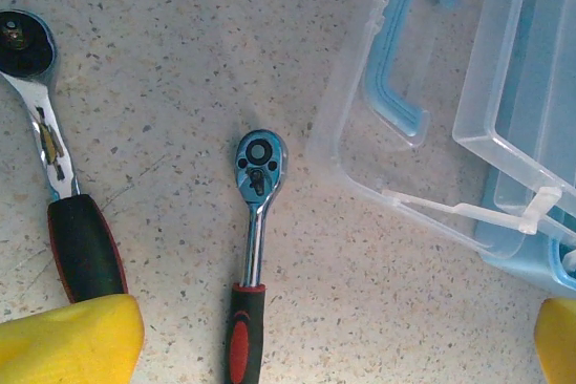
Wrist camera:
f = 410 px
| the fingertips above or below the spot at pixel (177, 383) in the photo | above |
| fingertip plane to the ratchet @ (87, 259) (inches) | 3 |
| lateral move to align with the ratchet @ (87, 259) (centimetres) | 11 left |
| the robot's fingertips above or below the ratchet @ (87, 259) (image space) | below |
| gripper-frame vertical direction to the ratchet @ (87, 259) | down |
